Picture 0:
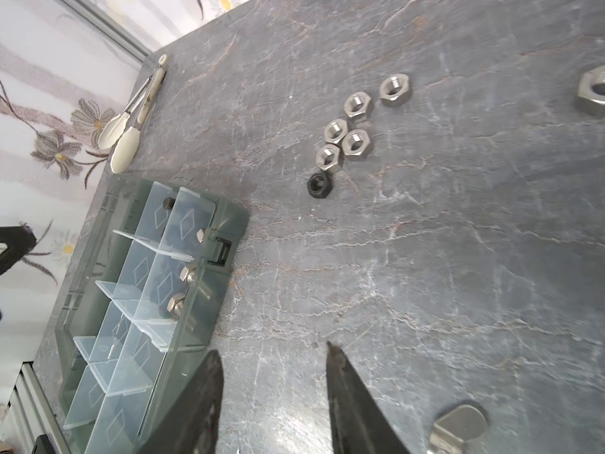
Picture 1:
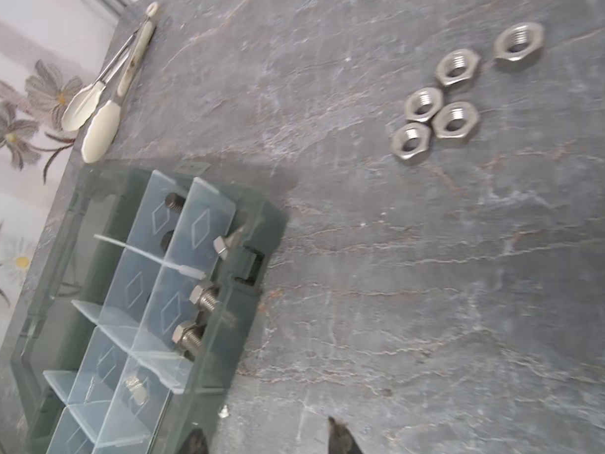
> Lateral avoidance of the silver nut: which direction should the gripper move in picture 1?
left
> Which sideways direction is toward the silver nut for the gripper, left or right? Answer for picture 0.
right
